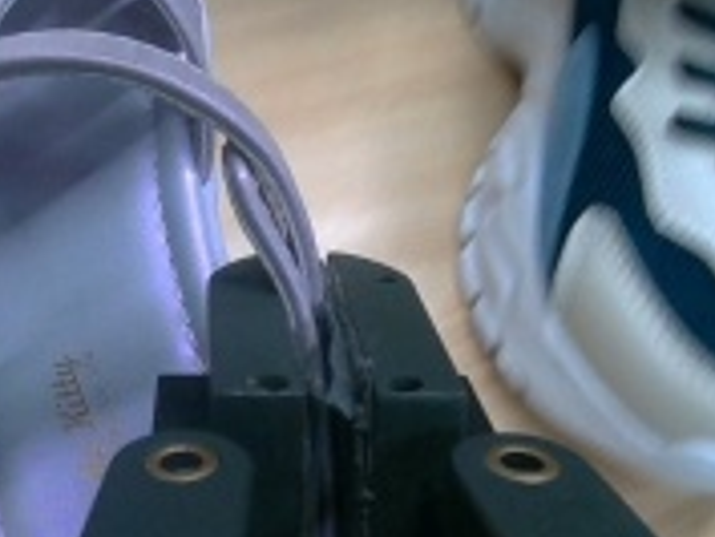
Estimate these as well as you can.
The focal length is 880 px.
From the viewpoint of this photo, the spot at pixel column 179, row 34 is 13.3 centimeters away.
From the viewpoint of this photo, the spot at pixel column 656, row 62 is 22.0 centimeters away.
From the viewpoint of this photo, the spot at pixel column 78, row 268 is 12.5 centimeters away.
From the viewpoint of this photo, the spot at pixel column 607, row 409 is 20.4 centimeters away.
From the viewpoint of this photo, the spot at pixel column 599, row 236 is 21.0 centimeters away.
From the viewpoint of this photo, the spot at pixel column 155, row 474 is 7.4 centimeters away.
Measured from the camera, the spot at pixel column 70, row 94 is 12.3 centimeters away.
